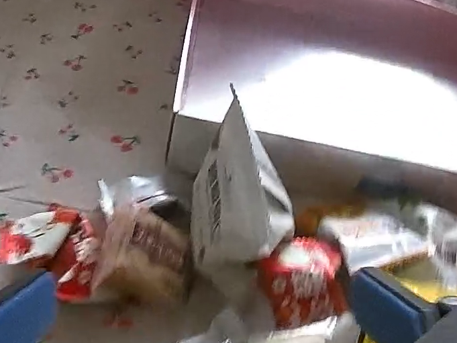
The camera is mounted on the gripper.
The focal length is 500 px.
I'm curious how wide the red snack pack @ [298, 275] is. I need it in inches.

1.4 inches

